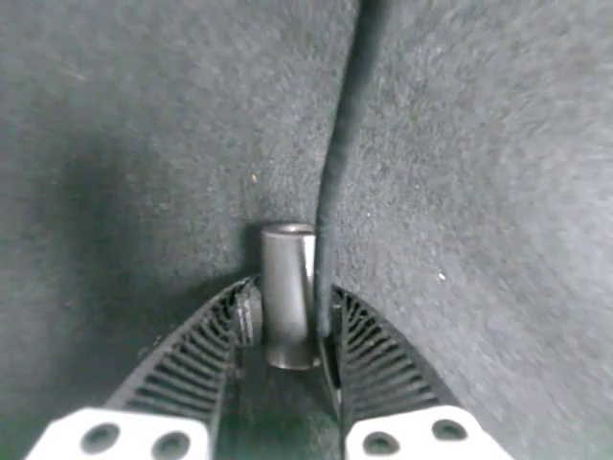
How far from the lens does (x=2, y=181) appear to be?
132mm

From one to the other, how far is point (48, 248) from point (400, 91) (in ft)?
0.372

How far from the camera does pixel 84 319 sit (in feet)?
0.433

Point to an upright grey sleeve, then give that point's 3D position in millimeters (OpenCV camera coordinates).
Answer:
(286, 279), at (-7, 12, 105)

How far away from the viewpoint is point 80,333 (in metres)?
0.133

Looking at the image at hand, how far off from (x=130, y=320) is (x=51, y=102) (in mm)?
69

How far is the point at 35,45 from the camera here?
0.127m

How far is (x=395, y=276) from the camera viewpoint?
11.6 cm

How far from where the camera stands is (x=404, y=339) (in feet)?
0.315

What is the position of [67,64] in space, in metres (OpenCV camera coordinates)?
(-0.073, -0.048, 0.126)

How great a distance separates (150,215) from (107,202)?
0.046 feet

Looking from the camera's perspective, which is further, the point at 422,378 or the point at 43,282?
the point at 43,282

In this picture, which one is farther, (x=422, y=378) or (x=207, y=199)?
(x=207, y=199)

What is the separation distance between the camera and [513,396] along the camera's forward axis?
114 millimetres

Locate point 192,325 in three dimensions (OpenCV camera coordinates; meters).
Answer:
(-0.028, 0.022, 0.099)

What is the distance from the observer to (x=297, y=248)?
104mm

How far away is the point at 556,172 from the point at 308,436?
0.320ft

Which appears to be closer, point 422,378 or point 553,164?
point 422,378

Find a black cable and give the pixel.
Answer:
(345, 125)
